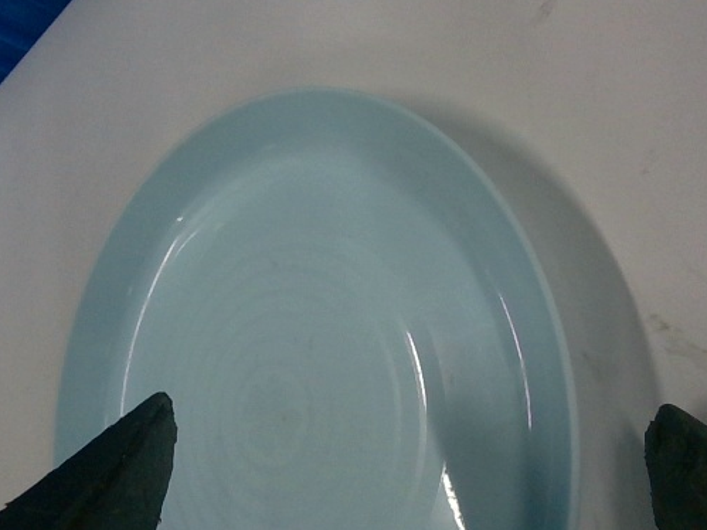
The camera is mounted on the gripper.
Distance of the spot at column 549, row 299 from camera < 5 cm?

Nope

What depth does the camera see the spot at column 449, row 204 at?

14.4 cm

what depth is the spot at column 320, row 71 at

18.5 cm

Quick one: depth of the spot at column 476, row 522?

12.4 cm

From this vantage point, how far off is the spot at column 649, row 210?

11.9 cm

